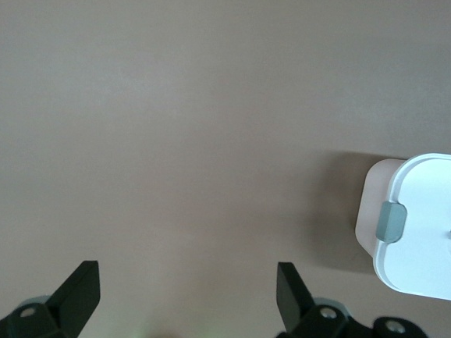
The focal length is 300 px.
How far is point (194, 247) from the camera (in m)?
0.654
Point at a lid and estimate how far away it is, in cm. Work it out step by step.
Position in the image: (415, 231)
Edge pixels: (413, 158), (413, 293)
Size in the image = 293 - 158 = 135 px
True size ≈ 22.5 cm
Distance = focal length * true size / size in the image = 300 * 22.5 / 135 = 50.0 cm
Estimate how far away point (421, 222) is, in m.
0.481
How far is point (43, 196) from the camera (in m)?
0.647
